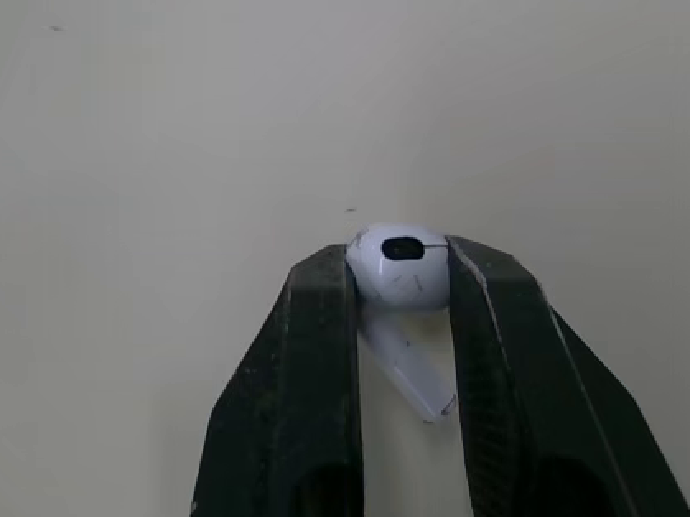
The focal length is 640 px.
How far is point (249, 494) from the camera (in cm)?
6.0
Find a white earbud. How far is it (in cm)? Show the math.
Location: (397, 260)
Edge pixels: (395, 225), (404, 394)
Span in the image = sqrt((404 - 395)**2 + (394 - 225)**2) = 169 px
Physical span ~ 2.6 cm
Distance = focal length * physical span / span in the image = 640 * 2.6 / 169 = 9.8 cm
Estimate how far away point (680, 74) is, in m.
0.11
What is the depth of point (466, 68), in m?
0.11
